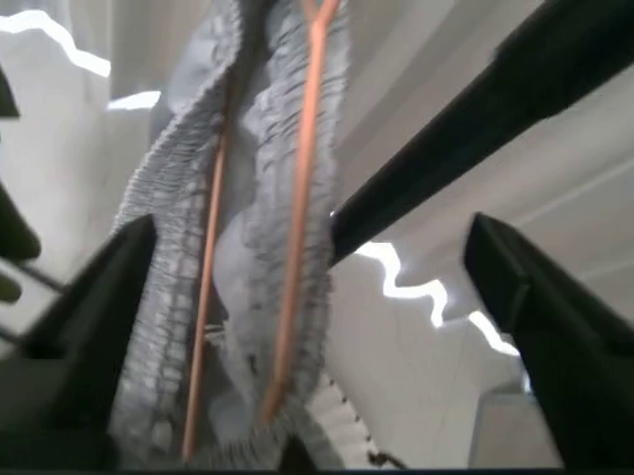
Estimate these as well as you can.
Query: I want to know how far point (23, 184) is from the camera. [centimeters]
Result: 101.5 cm
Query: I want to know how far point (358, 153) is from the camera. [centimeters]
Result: 106.5 cm
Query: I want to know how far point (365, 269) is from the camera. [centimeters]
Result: 137.3 cm
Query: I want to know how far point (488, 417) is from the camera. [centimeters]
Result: 133.0 cm
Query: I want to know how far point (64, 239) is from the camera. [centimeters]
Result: 101.0 cm
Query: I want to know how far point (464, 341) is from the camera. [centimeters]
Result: 144.9 cm
